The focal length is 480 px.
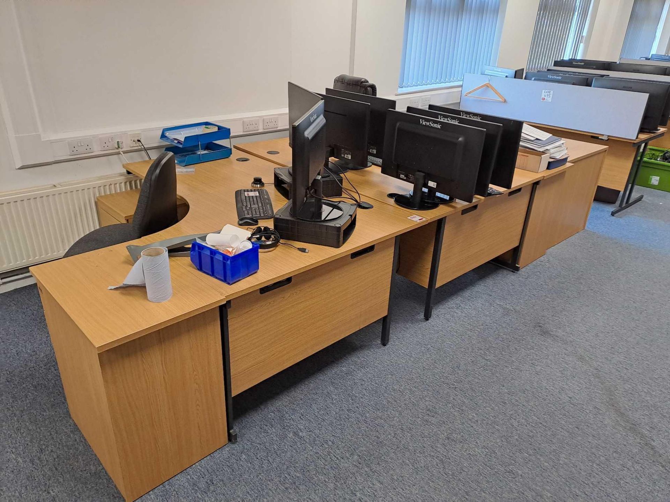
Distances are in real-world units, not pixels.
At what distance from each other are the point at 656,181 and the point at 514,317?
3482 mm

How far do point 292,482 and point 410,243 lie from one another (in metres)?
1.41

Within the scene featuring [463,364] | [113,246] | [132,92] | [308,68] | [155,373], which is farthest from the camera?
[308,68]

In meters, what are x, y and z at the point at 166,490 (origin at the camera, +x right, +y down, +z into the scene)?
(-0.60, 0.86, 1.73)

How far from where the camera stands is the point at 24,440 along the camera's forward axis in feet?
6.26

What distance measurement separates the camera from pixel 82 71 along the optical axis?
276 cm

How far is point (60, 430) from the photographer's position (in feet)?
6.44

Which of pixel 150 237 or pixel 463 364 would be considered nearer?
pixel 150 237

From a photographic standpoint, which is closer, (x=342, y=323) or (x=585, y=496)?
(x=585, y=496)

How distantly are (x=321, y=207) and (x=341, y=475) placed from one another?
1.07 m

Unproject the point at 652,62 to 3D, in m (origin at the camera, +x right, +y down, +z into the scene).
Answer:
(4.54, -2.70, 6.94)

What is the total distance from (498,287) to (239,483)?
6.97 ft

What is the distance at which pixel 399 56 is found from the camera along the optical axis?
4.59 meters

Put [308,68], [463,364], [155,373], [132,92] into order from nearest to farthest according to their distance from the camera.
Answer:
[155,373] < [463,364] < [132,92] < [308,68]

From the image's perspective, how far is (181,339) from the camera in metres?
1.59

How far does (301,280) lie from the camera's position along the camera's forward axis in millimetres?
1933

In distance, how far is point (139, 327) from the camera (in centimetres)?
143

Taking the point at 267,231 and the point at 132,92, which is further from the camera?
the point at 132,92

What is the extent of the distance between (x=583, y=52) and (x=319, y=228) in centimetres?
795

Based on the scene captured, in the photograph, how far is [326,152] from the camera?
2797 millimetres

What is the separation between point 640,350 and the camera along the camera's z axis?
264 cm

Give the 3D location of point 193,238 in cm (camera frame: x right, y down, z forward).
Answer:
(-54, -5, 185)

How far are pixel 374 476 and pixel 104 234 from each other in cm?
171
